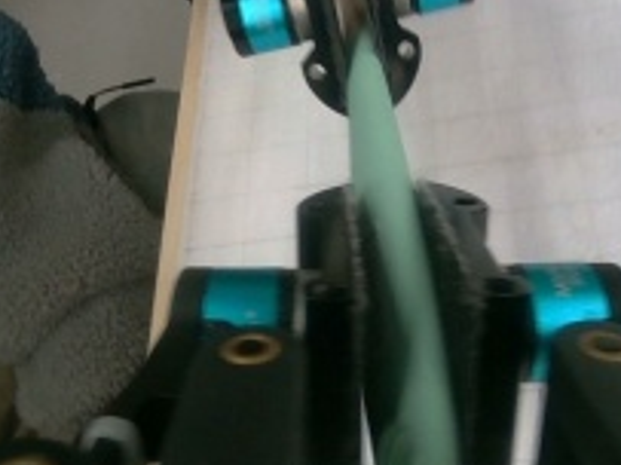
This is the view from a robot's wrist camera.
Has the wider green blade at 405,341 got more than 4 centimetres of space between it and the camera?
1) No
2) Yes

2) Yes

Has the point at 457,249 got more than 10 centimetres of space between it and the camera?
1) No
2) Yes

1) No

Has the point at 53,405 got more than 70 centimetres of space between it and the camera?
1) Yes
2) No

2) No

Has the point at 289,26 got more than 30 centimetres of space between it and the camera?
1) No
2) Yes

1) No

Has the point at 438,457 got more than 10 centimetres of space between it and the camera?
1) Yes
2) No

2) No

